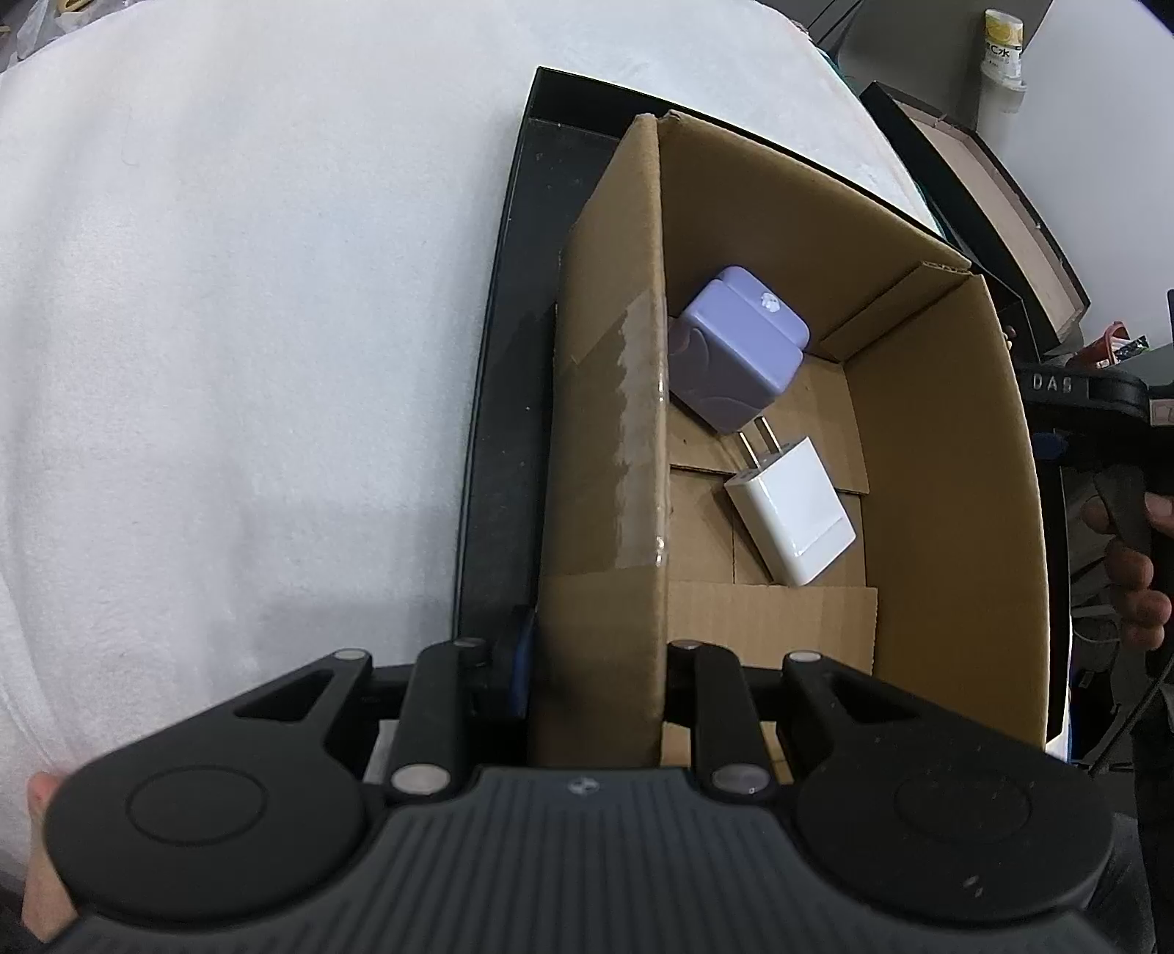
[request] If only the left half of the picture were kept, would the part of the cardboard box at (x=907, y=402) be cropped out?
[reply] yes
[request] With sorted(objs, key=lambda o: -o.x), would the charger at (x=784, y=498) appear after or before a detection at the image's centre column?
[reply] before
